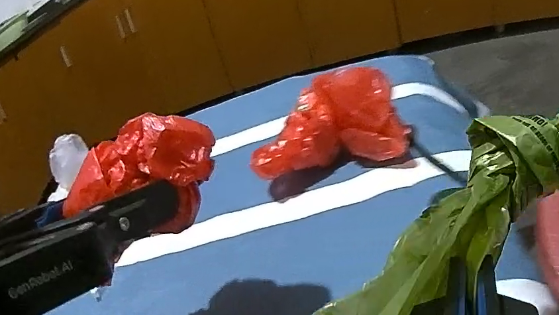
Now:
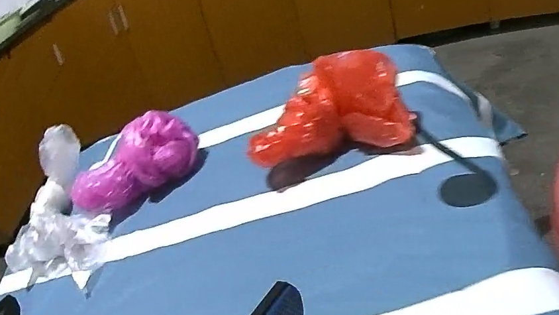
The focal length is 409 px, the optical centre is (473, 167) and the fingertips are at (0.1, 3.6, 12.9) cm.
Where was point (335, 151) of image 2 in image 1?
[333, 163]
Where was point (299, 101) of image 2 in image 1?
[299, 116]
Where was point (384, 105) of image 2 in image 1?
[379, 121]
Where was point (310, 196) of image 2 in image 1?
[309, 208]
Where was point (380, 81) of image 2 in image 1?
[375, 98]
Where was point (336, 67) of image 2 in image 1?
[333, 85]
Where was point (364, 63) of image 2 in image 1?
[361, 80]
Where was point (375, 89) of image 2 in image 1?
[371, 105]
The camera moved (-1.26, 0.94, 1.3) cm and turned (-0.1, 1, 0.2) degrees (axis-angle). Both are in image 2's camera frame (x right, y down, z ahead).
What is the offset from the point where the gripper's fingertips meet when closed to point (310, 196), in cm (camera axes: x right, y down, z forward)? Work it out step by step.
In image 1: (309, 208)
Lens distortion: too large to triangulate
Estimated depth: about 26.4 cm
Right of the camera: about -11.2 cm
Down from the camera: about 2.0 cm
Offset = (right, down, depth) - fingertips = (-11.2, 2.0, 26.4) - (0.1, 3.6, 12.9) = (-11.3, -1.6, 13.5) cm
Between the fingers? no
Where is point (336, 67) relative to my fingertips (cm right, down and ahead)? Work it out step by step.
In image 1: (333, 85)
Lens distortion: too large to triangulate
Estimated depth: about 27.1 cm
Right of the camera: about -9.7 cm
Down from the camera: about -7.1 cm
Offset = (right, down, depth) - fingertips = (-9.7, -7.1, 27.1) - (0.1, 3.6, 12.9) = (-9.8, -10.7, 14.2) cm
Between the fingers? no
